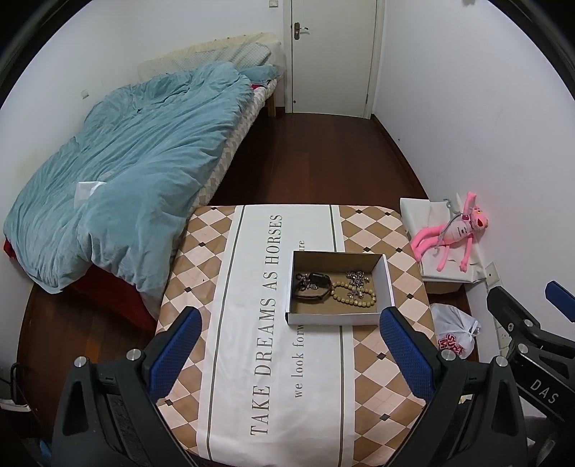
For this image, determine the depth of the desk near [373, 363].
(A) 587 millimetres (B) 331 millimetres
B

How far away from the viewer does the shallow cardboard box near [332, 318] sit?
(A) 334 millimetres (B) 193 millimetres (C) 995 millimetres (D) 576 millimetres
A

Please determine whether point [121, 193] is closer to the camera than point [145, 144].
(A) No (B) Yes
B

Point [368, 199] or the dark watch near [316, 285], farther from camera?
(A) point [368, 199] (B) the dark watch near [316, 285]
A

